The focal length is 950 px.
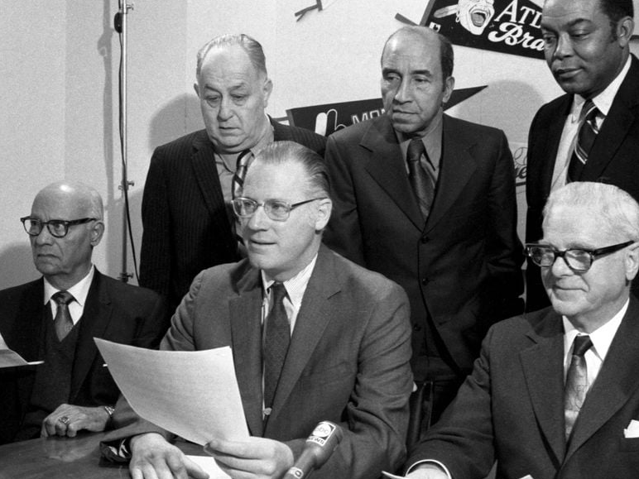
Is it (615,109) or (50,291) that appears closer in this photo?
(615,109)

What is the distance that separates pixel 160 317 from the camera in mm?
3378

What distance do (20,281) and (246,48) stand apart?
2.14 metres

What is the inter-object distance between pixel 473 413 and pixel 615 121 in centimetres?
102

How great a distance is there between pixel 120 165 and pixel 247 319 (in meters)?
2.58

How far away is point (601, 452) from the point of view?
84.3 inches

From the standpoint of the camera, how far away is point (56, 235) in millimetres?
3496

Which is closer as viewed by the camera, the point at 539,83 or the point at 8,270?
the point at 539,83

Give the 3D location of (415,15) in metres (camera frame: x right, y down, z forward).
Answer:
(0.41, -0.96, 4.04)

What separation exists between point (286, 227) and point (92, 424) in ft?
2.67

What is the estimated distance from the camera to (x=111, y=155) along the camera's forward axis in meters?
4.90

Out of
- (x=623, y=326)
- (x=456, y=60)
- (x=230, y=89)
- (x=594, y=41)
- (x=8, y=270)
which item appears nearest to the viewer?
(x=623, y=326)

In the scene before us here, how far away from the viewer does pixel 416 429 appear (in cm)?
242

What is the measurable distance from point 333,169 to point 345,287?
2.50 feet

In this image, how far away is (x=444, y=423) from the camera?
229 centimetres

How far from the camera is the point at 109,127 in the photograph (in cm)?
489

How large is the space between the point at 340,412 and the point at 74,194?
167cm

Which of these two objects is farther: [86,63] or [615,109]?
[86,63]

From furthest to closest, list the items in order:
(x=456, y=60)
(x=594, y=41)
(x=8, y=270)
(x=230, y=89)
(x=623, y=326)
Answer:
(x=8, y=270)
(x=456, y=60)
(x=230, y=89)
(x=594, y=41)
(x=623, y=326)

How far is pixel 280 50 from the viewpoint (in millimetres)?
4370

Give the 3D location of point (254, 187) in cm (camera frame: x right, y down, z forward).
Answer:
(-17, -14, 249)

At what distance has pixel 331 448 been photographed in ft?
6.11

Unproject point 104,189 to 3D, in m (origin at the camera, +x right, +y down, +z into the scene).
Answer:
(-1.10, -0.26, 4.91)
